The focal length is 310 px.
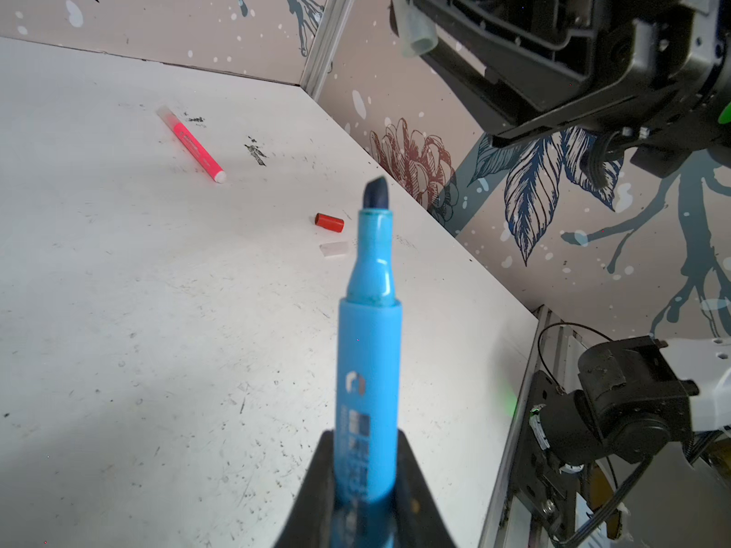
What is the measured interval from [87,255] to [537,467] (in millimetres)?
468

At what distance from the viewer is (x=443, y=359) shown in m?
0.386

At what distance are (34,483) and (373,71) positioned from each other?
0.760m

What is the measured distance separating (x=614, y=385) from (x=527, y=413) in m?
0.117

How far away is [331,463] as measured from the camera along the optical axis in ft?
0.231

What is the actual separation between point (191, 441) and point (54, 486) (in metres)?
0.066

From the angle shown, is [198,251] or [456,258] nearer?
[198,251]

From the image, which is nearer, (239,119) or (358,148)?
(239,119)

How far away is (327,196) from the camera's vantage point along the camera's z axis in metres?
0.483

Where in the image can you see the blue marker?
(371, 356)

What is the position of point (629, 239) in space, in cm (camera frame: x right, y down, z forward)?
(44.0, -5.5, 52.1)

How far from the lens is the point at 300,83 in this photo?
76.0 centimetres

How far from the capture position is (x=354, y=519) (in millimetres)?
63

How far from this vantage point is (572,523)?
1.023ft

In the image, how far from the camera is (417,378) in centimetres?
34.4

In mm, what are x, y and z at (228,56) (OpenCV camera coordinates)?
(-270, -399, 593)

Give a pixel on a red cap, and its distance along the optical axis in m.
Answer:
(329, 222), 0.423 m

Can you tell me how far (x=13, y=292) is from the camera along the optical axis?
0.208 metres

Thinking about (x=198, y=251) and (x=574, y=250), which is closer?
(x=198, y=251)
